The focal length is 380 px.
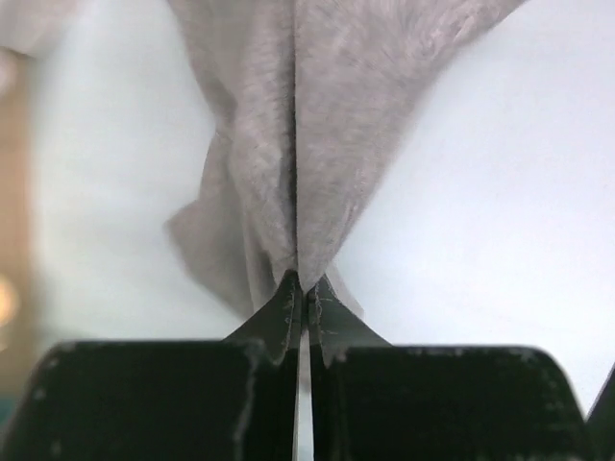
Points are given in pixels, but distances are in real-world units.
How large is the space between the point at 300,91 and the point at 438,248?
0.403ft

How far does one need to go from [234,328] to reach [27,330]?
0.173 m

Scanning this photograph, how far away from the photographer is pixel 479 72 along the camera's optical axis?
20.0cm

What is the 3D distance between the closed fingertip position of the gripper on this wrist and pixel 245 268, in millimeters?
113

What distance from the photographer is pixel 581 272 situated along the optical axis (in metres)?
0.214

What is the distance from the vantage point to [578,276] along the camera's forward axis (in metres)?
0.215

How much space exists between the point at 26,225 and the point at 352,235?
247 millimetres

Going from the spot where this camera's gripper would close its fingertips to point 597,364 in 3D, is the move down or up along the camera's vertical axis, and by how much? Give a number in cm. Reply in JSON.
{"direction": "down", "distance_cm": 6.6}

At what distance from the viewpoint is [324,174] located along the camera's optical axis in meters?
0.190

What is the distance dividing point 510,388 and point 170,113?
257 millimetres

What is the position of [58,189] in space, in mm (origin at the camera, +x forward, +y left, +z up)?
(284, 193, 30)

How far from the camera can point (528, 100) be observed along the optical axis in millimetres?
198

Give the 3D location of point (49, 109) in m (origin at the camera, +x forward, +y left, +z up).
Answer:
(0.266, 0.188, 0.085)

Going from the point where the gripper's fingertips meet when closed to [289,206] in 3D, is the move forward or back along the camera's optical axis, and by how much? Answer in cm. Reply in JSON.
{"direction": "forward", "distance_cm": 2.9}

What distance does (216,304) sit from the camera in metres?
0.277

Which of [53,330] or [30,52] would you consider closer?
[30,52]

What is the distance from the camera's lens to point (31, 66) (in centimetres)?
24.4

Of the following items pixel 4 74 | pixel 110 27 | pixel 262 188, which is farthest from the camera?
pixel 110 27

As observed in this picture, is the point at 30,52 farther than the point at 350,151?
Yes

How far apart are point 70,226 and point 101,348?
306mm

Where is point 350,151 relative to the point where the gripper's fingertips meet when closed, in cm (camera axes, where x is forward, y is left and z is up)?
(5.1, -2.3, 5.9)

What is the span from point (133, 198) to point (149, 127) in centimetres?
5.3

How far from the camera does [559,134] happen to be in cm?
19.9

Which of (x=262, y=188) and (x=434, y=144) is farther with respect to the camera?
(x=434, y=144)

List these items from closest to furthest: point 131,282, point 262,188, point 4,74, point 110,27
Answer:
point 262,188, point 4,74, point 110,27, point 131,282

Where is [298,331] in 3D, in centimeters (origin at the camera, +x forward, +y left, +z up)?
(8.8, 0.3, -2.4)

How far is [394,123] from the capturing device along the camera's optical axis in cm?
21.1
